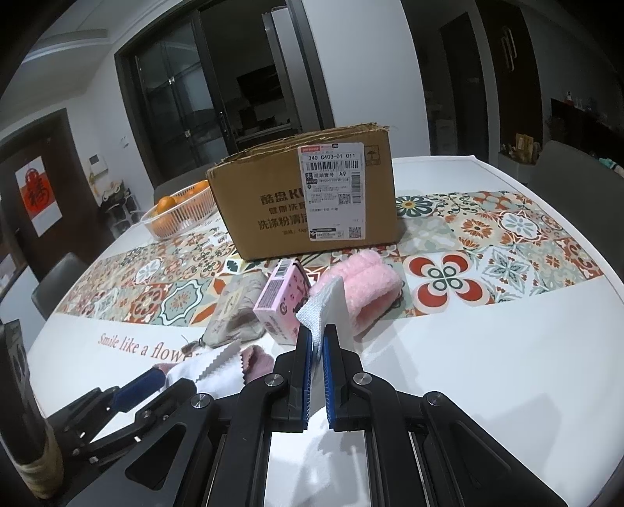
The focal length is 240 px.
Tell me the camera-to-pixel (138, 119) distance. The camera is 1278mm from pixel (138, 119).
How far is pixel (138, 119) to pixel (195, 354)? Straight line: 2145mm.
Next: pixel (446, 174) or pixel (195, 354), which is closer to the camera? That's pixel (195, 354).
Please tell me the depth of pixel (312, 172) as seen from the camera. Approximately 260mm.
